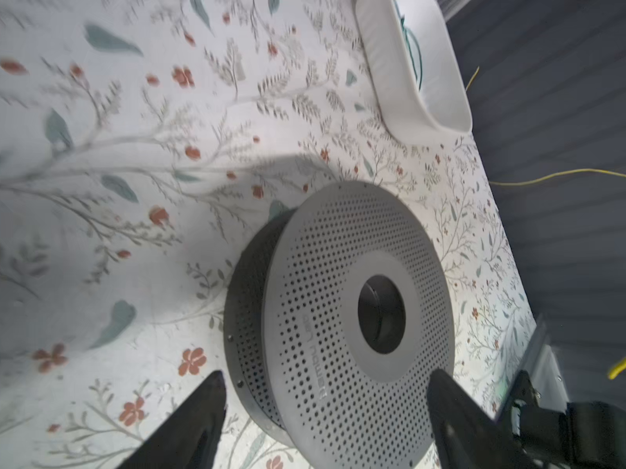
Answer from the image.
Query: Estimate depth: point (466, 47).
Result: about 61.6 cm
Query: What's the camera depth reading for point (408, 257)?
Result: about 22.8 cm
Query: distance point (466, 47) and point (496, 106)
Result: about 15.6 cm
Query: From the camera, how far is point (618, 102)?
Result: about 44.7 cm
